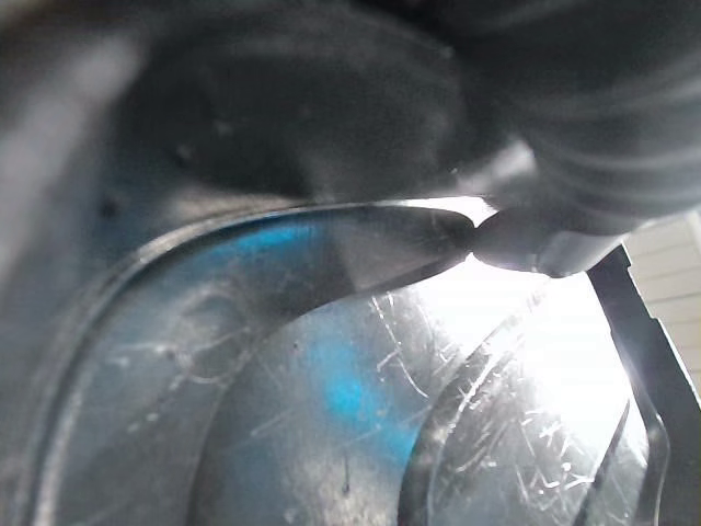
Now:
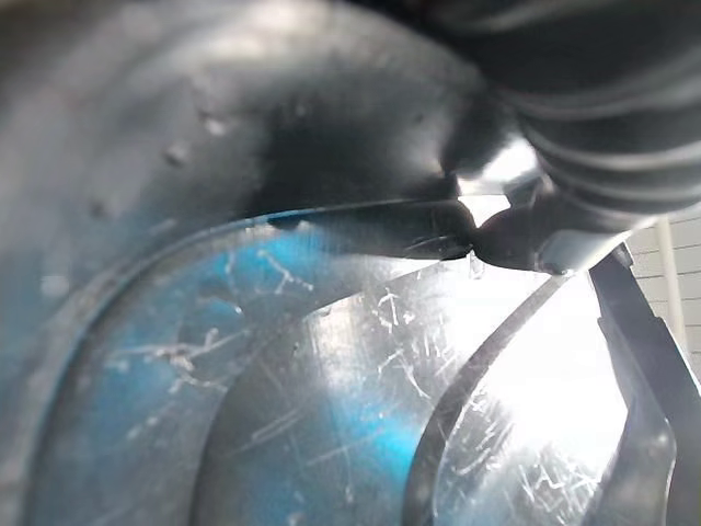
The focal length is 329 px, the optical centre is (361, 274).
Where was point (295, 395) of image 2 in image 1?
moved
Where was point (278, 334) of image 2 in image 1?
moved
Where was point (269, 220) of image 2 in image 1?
moved
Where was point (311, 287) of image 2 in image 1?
moved
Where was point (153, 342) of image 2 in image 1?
moved
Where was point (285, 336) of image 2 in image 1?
moved
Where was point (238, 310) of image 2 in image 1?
moved
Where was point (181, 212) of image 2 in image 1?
moved
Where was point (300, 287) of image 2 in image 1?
moved
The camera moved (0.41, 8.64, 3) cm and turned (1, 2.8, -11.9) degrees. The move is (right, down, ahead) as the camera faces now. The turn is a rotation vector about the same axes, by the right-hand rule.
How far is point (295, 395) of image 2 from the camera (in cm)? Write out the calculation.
Same point in image 1: it moved, so can't triangulate
Depth: about 8.2 cm
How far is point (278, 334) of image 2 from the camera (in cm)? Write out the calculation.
Same point in image 1: it moved, so can't triangulate
Depth: about 7.8 cm
